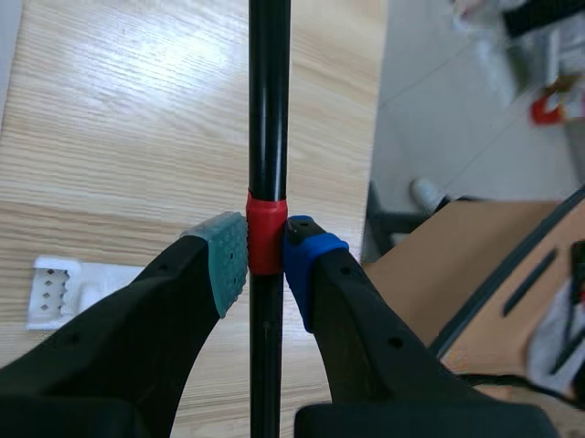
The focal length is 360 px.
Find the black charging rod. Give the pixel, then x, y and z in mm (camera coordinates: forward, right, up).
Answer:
[270,109], at (100, -8, 30)

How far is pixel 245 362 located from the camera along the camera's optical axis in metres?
0.332

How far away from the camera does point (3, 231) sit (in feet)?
0.781

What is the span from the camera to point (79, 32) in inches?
10.25

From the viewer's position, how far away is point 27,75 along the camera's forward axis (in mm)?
244

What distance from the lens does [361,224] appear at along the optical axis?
0.410 metres

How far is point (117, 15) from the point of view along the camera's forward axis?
274mm

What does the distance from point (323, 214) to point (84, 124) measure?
0.229m

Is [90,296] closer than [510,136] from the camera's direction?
Yes

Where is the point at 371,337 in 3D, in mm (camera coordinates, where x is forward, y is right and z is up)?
(65, 13, -22)

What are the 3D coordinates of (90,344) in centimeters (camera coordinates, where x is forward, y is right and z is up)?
(5.9, -3.5, -2.1)

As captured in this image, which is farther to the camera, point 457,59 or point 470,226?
point 457,59

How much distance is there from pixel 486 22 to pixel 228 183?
1.881 metres

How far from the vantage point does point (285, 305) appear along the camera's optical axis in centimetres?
35.4

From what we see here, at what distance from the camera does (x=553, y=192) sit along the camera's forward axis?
87.68 inches

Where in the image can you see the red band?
[266,229]

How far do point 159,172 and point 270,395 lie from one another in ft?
0.717

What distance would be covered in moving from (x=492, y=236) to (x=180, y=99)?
71.8 cm

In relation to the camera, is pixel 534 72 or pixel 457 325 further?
pixel 534 72
